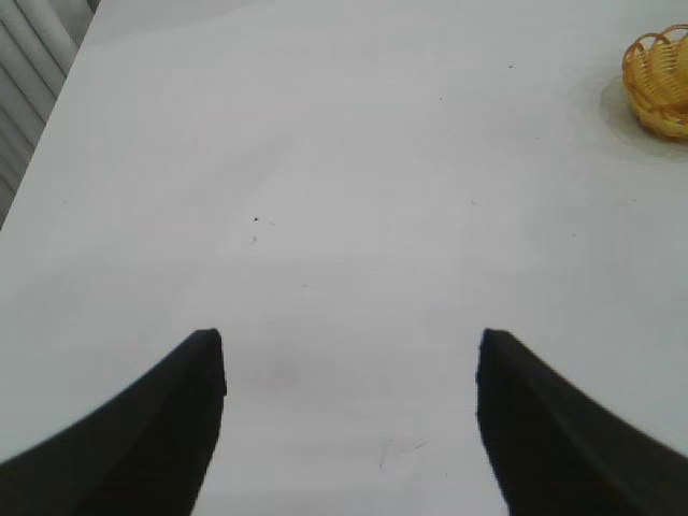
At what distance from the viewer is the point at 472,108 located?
50.3 centimetres

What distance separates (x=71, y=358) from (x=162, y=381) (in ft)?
1.064

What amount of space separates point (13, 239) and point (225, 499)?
0.882 feet

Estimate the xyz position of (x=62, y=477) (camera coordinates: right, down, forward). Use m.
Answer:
(-0.035, 0.028, 0.068)

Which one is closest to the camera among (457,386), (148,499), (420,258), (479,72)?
(148,499)

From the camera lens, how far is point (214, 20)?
0.600 metres

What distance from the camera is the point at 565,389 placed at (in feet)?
0.312

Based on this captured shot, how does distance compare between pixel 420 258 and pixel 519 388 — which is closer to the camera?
pixel 519 388

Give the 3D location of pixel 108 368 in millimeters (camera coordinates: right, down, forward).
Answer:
(-161, 82, 370)

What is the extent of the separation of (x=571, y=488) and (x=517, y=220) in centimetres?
36.5

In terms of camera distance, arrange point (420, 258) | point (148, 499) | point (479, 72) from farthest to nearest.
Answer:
point (479, 72), point (420, 258), point (148, 499)

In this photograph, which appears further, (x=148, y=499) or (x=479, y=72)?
(x=479, y=72)

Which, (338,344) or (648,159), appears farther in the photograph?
(648,159)

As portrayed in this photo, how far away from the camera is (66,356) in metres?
0.376

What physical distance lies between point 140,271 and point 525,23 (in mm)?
448

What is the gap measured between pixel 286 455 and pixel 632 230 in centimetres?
29.4

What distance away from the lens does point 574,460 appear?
0.076 metres

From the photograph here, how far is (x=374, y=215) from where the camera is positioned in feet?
1.423

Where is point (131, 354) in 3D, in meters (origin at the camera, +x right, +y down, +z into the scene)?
(-0.147, 0.074, 0.375)

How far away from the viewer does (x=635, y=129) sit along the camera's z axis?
47.8 centimetres

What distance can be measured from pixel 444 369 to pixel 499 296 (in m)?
0.068

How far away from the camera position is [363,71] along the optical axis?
1.771 feet

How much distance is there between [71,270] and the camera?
41.6cm
